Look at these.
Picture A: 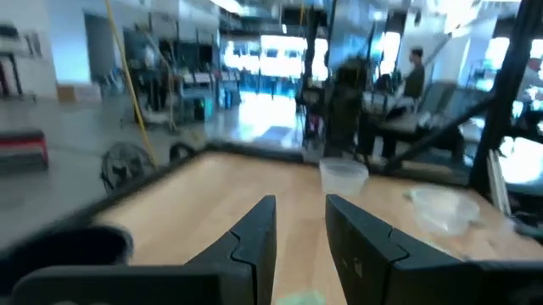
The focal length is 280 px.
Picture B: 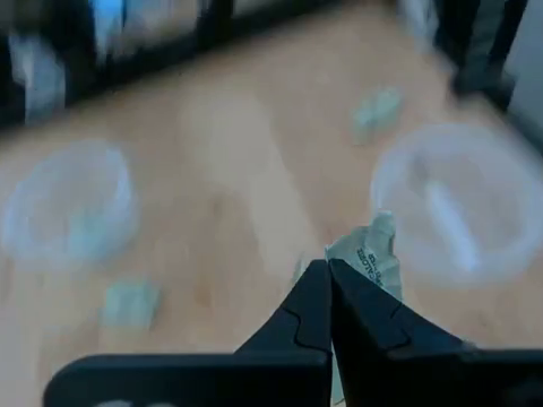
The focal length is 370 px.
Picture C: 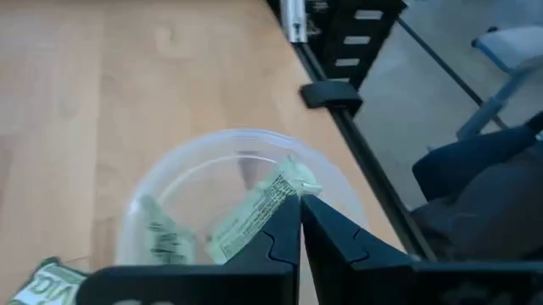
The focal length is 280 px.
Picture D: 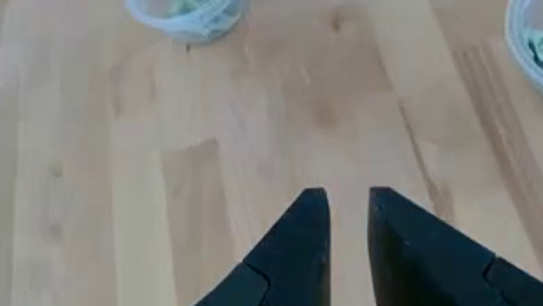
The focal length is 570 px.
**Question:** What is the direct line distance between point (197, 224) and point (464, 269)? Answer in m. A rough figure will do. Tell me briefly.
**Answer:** Looks like 0.4m.

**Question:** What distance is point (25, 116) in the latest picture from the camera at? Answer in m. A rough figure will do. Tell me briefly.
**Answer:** 0.5m from the camera.

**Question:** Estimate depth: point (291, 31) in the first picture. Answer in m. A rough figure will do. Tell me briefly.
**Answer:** I'd estimate 4.8m.

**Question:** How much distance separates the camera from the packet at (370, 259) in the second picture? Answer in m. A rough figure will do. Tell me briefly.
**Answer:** Estimated at 0.1m.

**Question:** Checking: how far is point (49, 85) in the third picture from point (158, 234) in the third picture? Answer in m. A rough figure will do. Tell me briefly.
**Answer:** Close to 0.2m.

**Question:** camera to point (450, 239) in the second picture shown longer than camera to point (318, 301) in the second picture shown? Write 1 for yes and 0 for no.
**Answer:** 1

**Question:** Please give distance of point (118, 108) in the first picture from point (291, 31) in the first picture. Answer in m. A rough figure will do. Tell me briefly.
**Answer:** About 3.6m.

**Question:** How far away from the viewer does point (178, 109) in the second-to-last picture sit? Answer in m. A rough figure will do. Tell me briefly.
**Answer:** About 0.2m from the camera.

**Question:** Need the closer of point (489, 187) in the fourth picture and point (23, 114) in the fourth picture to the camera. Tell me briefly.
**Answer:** Point (489, 187) in the fourth picture, it seems.

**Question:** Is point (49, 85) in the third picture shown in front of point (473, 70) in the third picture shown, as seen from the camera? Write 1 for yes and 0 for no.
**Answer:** 1

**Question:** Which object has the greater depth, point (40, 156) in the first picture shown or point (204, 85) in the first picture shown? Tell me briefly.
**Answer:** Point (204, 85) in the first picture shown, by depth.

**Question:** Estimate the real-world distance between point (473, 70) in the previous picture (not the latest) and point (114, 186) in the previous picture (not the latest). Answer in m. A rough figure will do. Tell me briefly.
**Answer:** Close to 2.3m.

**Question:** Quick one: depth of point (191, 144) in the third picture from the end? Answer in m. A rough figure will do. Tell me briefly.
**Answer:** Its depth is about 0.4m.

